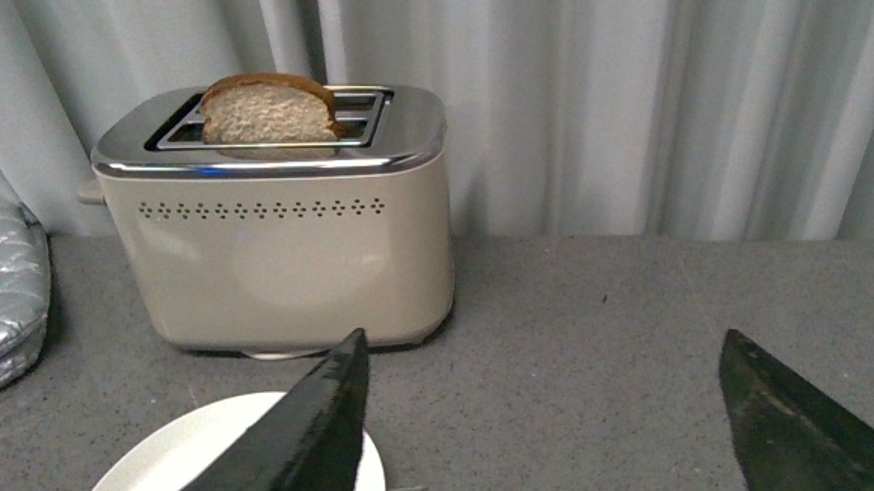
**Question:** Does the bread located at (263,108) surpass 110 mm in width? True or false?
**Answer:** false

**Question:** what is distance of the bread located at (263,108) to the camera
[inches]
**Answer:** 16.2

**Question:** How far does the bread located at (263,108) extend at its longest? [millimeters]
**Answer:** 91

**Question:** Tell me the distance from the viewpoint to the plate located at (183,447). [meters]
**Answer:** 0.411

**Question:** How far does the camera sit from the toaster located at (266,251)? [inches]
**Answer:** 16.9

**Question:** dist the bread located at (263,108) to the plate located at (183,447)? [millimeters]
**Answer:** 240

